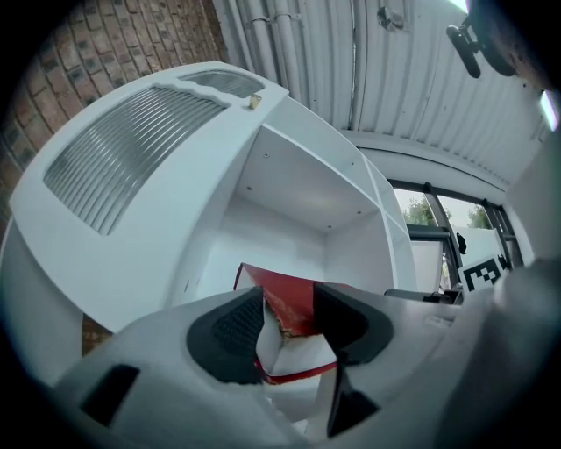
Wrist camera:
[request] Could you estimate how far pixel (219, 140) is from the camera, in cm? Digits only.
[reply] 12.8
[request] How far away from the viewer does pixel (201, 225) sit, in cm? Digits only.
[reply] 11.2
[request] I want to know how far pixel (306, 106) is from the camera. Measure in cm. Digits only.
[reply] 109.1
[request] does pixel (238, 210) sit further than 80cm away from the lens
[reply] No.
